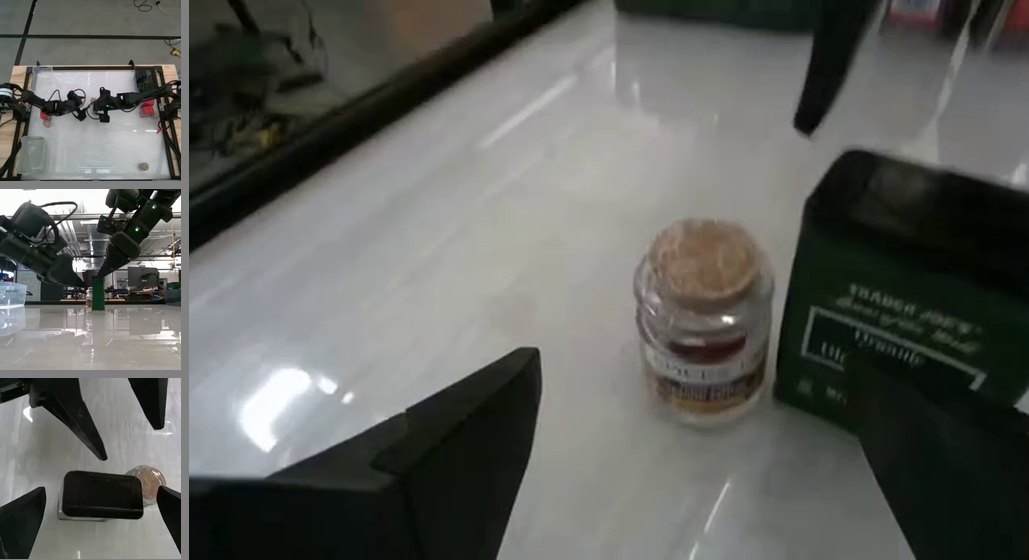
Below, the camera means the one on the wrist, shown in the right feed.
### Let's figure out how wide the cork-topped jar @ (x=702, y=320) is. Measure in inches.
roughly 1.5 in

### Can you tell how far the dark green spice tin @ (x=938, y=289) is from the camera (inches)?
roughly 4.1 in

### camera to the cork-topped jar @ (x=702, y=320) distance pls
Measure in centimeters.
roughly 13.3 cm

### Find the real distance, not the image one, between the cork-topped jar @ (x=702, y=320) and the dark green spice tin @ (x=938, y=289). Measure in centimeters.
roughly 5.4 cm

